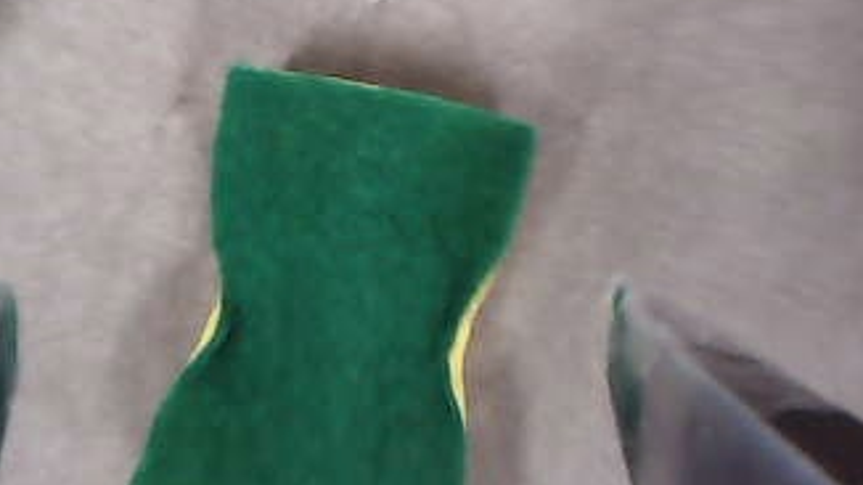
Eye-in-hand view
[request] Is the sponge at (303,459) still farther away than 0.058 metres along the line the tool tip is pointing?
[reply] yes
